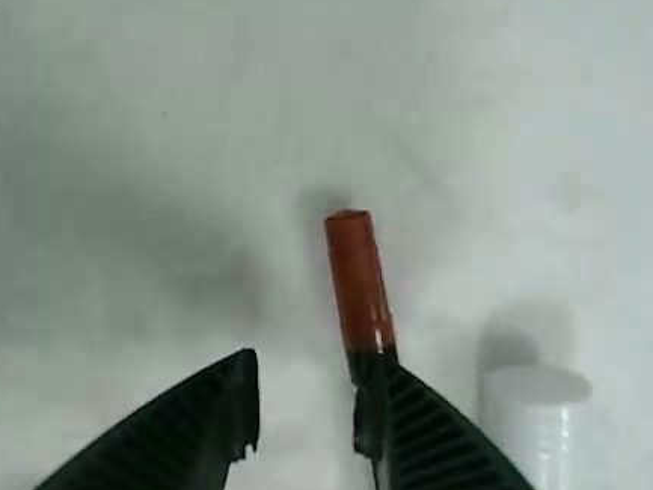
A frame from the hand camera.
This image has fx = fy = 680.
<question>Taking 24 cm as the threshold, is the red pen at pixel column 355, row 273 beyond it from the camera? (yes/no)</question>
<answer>no</answer>
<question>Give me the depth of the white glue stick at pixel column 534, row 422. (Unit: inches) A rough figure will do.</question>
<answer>~5 in</answer>
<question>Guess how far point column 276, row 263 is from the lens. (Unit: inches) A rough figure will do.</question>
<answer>~5 in</answer>
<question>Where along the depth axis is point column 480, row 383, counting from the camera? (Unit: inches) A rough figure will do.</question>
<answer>~6 in</answer>
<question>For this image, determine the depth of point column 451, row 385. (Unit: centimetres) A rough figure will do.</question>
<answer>~15 cm</answer>
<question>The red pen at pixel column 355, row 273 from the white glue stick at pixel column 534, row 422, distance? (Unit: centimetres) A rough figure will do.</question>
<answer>~5 cm</answer>
